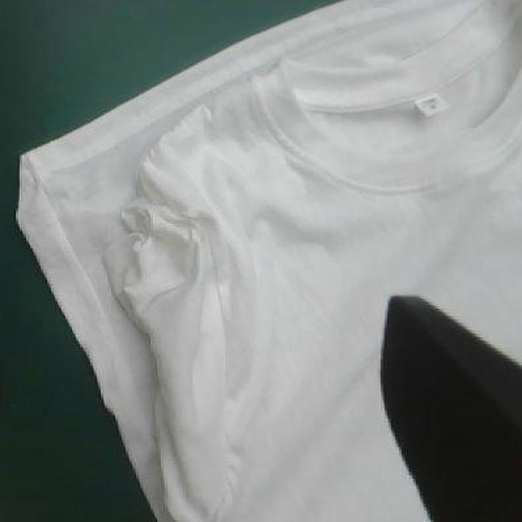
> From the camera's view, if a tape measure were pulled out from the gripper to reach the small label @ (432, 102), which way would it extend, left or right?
right
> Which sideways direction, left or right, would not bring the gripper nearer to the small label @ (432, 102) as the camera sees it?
left
